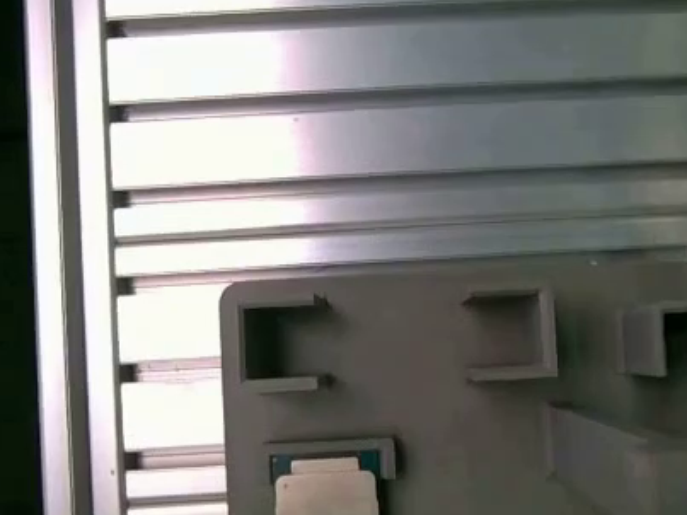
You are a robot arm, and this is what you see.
The grey fixture at pixel x=513, y=468 sits 288 mm from the camera.
From where the picture was taken, the bench at pixel x=375, y=109 is about 320 mm away.
The z-distance from the camera to pixel x=28, y=406 is 1163 mm.
Pixel x=67, y=243 is at a depth of 324 mm.
The segment joining the grey fixture at pixel x=513, y=468 and pixel x=67, y=243 has a length of 227 mm.
